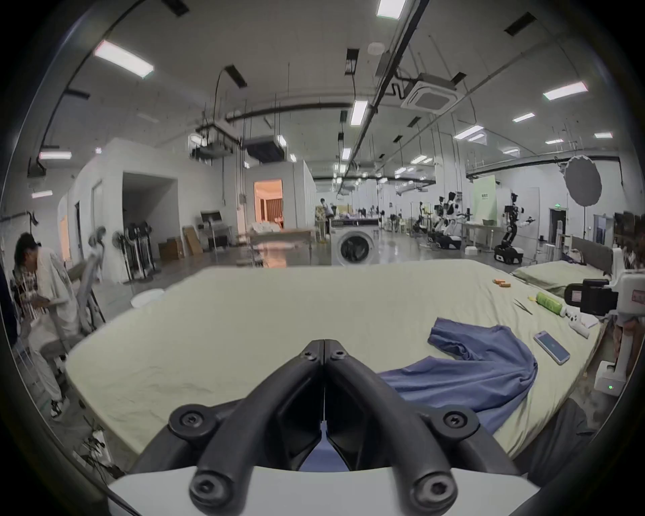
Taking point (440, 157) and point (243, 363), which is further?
point (440, 157)

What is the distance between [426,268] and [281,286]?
0.848 m

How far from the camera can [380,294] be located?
2.472 ft

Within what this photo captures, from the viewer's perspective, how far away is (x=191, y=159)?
457.4 cm

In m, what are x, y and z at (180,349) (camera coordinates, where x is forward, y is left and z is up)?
(0.389, 0.392, -0.251)

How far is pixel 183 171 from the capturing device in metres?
4.311

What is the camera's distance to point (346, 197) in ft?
28.331

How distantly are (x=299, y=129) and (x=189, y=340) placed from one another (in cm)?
976.4

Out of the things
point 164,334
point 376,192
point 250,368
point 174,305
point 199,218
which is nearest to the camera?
point 250,368

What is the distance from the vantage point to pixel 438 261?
1188mm

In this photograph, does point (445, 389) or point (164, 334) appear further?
point (164, 334)

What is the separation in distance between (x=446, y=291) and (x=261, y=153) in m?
6.685

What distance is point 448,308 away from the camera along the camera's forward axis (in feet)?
1.900

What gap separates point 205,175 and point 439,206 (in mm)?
7901

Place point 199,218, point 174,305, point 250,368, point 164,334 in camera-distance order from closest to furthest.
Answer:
point 250,368 < point 164,334 < point 174,305 < point 199,218

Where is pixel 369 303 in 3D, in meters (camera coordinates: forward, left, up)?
(0.685, -0.172, -0.167)

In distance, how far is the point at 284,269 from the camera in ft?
3.779

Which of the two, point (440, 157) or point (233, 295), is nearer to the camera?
point (233, 295)

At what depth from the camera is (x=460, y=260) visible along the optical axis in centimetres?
118.5

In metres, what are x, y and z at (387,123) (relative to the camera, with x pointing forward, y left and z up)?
(6.996, -2.978, 6.215)

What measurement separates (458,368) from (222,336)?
61.8cm

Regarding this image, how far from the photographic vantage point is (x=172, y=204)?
4.264 meters

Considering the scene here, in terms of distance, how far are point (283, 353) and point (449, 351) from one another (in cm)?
41.8
